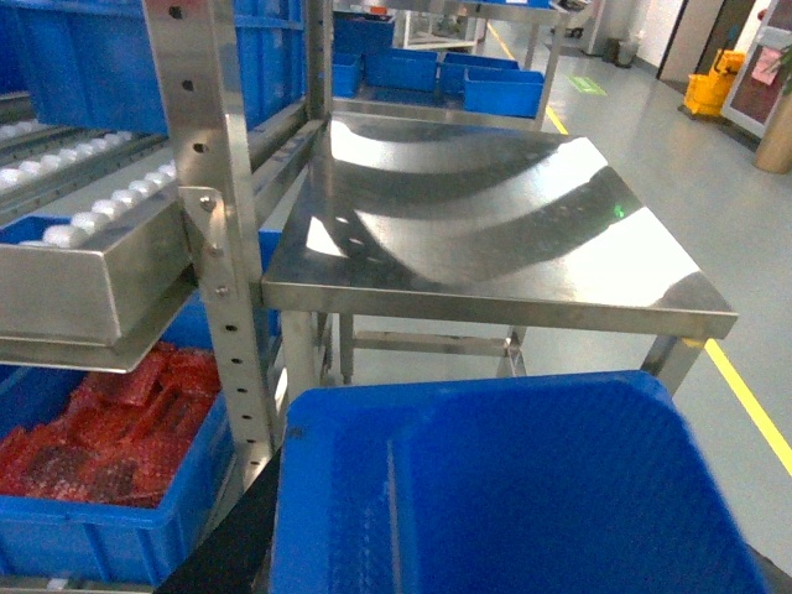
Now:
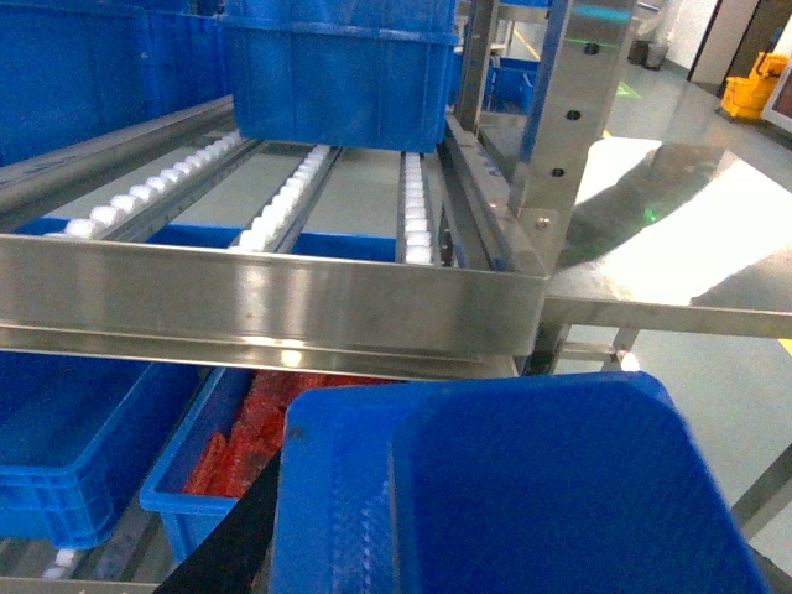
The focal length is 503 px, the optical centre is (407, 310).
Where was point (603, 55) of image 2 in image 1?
[196, 19]
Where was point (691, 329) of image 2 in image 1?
[444, 315]
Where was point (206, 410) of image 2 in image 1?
[0, 403]
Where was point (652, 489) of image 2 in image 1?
on the gripper
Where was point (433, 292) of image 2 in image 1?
out of view
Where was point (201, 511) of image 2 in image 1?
out of view
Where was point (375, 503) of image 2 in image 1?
on the gripper
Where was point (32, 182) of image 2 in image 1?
out of view
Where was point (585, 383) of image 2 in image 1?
on the gripper
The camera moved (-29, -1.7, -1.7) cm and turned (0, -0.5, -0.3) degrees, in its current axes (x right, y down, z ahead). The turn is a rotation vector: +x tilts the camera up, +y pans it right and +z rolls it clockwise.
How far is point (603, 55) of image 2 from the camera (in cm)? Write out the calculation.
In image 1: (196, 19)
Lens distortion: small
Corrected for the turn = (196, 19) rotated by (0, 0.5, 0.3) degrees = (203, 19)
Shift in x = 203 - 603 = -400 px
Pixels from centre = 203 - 407 = -204 px
Depth = (focal length * move right - pixels from centre * move ahead) / shift = (503 * (-29) - (-204) * (-1.7)) / (-400) = (-14587 - 346.8) / (-400) = -14933.8 / (-400) = 37.3 cm
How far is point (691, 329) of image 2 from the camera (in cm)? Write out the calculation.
In image 1: (444, 315)
Lens distortion: small
Corrected for the turn = (444, 315) rotated by (0, 0.5, 0.3) degrees = (448, 315)
Shift in x = 448 - 691 = -243 px
Pixels from centre = 448 - 407 = 41 px
Depth = (focal length * move right - pixels from centre * move ahead) / shift = (503 * (-29) - 41 * (-1.7)) / (-243) = (-14587 - (-69.7)) / (-243) = -14517.3 / (-243) = 59.7 cm
